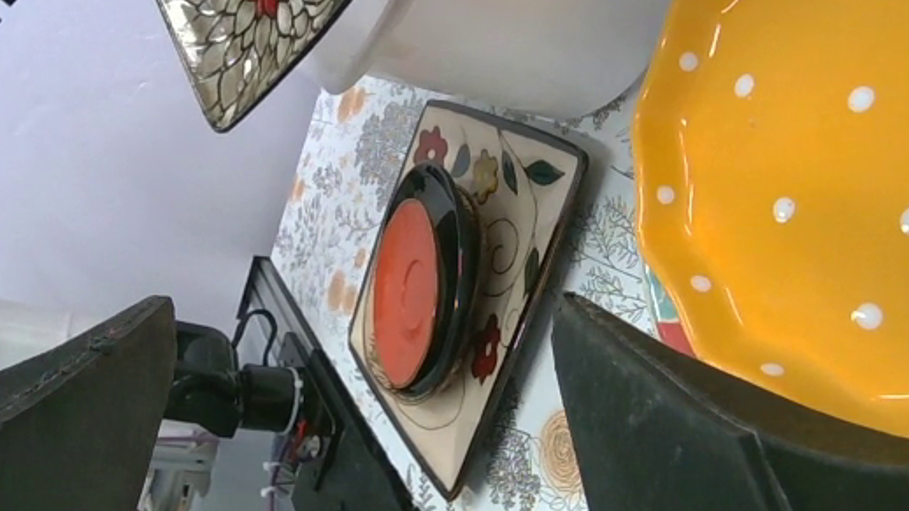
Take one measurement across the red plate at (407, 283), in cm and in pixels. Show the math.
True span ≈ 12.1 cm
Edges: (406, 201), (406, 387)
Apparent span = 387 - 201 = 186 px
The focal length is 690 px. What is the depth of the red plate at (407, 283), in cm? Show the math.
Distance from the camera = focal length × true span / apparent span = 690 × 12.1 / 186 = 44.9 cm
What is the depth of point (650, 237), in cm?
26.6
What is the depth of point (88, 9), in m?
0.796
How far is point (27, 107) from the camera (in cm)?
81.4
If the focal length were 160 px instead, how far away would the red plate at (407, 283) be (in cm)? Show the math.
Distance from the camera = focal length × true span / apparent span = 160 × 12.1 / 186 = 10.4 cm
